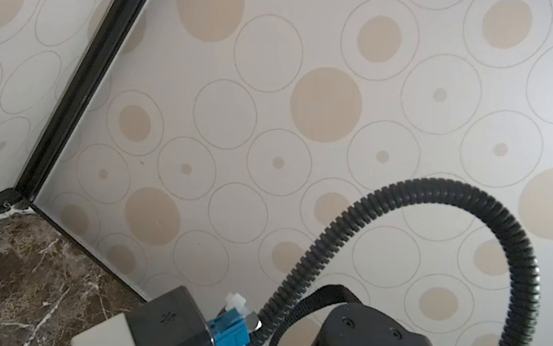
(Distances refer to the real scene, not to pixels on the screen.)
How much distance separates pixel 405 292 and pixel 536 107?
0.320m

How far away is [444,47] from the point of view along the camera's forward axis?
1.914ft

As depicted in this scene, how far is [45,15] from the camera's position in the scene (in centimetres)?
49.2

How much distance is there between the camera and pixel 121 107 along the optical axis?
67.7 cm

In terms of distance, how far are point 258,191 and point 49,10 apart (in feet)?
1.247

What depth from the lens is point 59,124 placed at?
66.5 cm

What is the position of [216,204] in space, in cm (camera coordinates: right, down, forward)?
(-10.6, 5.0, 70.0)

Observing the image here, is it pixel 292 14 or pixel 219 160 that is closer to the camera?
pixel 292 14

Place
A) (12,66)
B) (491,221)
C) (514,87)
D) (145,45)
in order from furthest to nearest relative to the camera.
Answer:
(145,45) > (514,87) > (12,66) > (491,221)

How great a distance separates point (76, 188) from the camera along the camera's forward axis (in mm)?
733

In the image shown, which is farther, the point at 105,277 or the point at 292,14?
the point at 105,277

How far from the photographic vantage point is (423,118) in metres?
0.612

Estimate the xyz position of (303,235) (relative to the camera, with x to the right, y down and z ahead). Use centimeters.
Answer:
(4.1, 9.8, 69.3)

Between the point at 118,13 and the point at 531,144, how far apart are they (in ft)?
2.032

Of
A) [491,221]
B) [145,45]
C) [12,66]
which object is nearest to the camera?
[491,221]

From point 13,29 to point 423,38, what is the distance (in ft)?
1.705

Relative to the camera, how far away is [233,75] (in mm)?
635

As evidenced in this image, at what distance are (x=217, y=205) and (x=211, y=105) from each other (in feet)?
0.519

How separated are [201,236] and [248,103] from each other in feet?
0.777

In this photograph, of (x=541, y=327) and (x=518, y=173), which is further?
(x=541, y=327)

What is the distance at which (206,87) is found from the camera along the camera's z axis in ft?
2.122

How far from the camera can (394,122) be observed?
620mm

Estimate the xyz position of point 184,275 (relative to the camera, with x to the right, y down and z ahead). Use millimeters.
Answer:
(-171, 177, 749)
